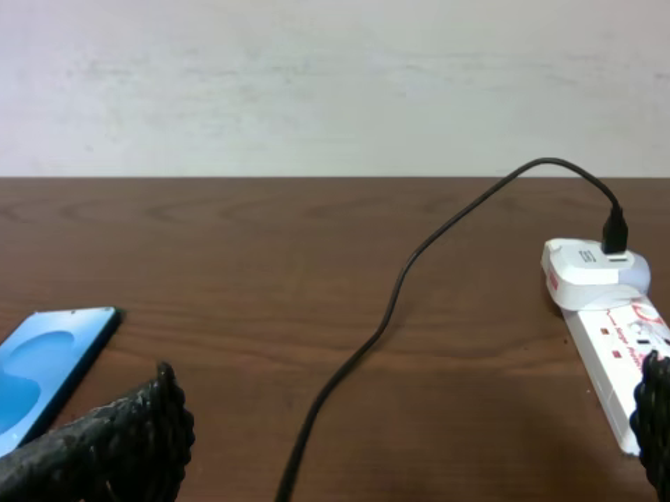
the phone left-right relation to gripper	left
forward reach from the gripper tips to the phone	16 cm
